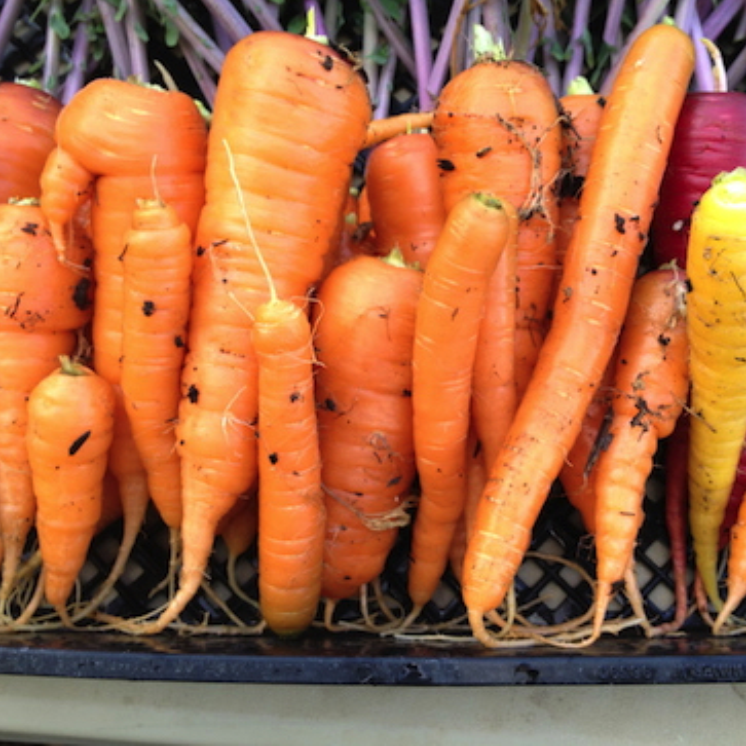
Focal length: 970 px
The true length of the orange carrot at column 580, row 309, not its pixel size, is 20.9cm.
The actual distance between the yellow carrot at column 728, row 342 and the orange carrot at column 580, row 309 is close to 4.9cm.
